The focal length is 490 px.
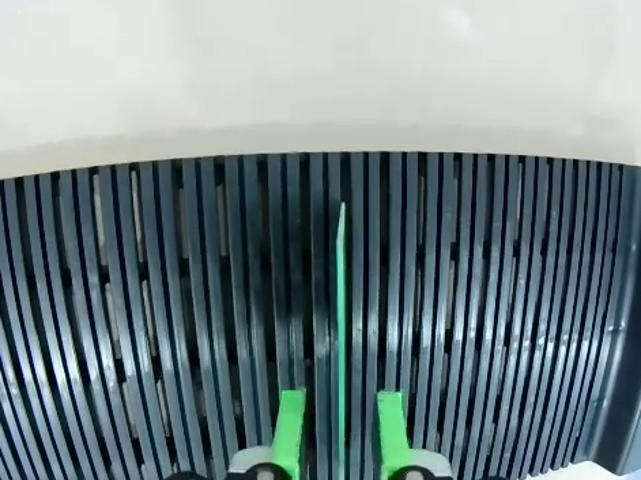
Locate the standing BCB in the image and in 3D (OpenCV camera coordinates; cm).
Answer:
(339,303), at (0.8, 2.5, 19.2)

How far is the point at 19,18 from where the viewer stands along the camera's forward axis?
0.548 feet

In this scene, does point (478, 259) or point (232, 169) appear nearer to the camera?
point (232, 169)

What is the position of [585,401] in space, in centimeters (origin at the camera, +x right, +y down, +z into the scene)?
(15.1, 8.9, 23.7)

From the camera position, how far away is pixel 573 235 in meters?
0.211

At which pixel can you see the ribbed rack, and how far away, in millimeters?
(104, 329), 179 millimeters

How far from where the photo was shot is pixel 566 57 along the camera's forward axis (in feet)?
0.714

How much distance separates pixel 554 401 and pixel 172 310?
198mm

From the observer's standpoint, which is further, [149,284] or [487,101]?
[487,101]

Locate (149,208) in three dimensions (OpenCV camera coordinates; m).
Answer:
(-0.064, -0.013, 0.175)

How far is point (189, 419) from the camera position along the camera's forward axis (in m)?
0.194

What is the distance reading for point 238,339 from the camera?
19.2cm

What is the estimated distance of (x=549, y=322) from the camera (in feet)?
0.716

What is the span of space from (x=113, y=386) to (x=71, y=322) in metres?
0.032

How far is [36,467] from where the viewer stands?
0.183 metres

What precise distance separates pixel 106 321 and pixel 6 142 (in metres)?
0.091

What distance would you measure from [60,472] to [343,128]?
0.668ft

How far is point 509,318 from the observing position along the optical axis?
21.6 cm
